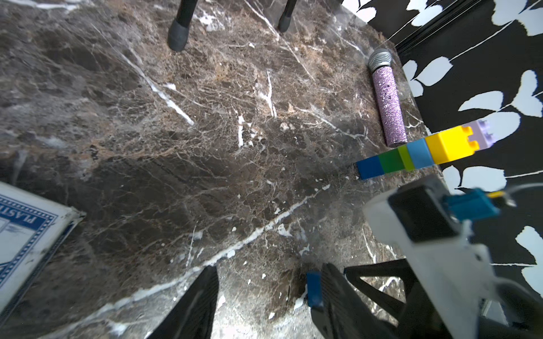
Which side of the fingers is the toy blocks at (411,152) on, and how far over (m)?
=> right 0.177 meters
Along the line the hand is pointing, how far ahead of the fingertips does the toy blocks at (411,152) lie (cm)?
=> 15.1 centimeters
